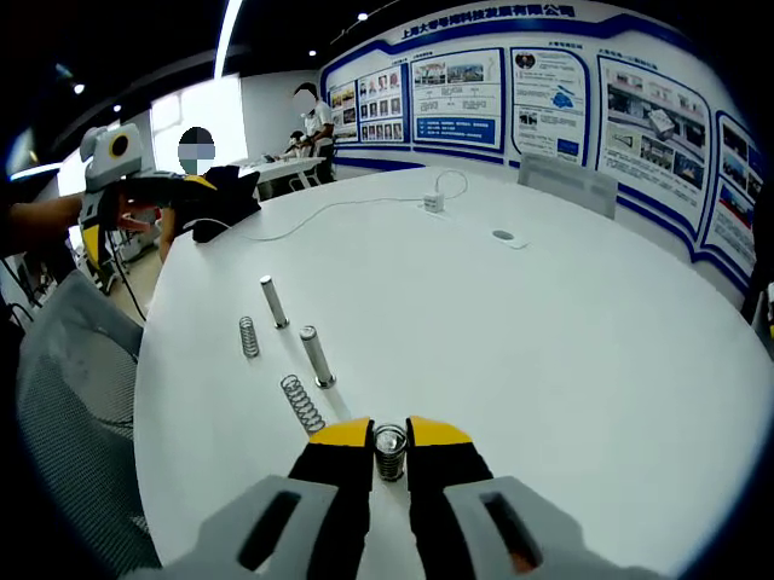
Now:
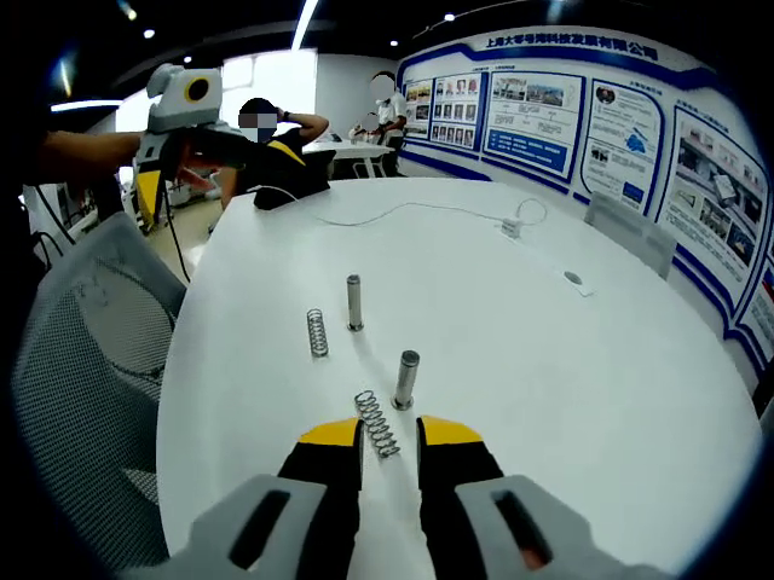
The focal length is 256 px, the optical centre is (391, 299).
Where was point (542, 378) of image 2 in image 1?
[471, 334]
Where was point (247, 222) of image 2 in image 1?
[189, 258]
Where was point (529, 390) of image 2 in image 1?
[457, 348]
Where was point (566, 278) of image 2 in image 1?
[496, 237]
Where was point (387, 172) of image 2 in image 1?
[322, 181]
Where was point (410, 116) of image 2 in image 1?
[338, 122]
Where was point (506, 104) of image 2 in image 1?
[429, 90]
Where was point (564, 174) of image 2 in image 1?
[496, 145]
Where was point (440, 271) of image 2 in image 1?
[361, 259]
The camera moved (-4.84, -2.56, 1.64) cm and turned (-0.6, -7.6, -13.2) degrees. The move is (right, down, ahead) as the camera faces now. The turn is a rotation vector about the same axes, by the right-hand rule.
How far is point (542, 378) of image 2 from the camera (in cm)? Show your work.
Match in image 1: (471, 334)
Lens distortion: too large to triangulate
Depth ≈ 20.7 cm
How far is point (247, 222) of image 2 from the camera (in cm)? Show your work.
Match in image 1: (189, 258)
Lens distortion: too large to triangulate
Depth ≈ 46.7 cm
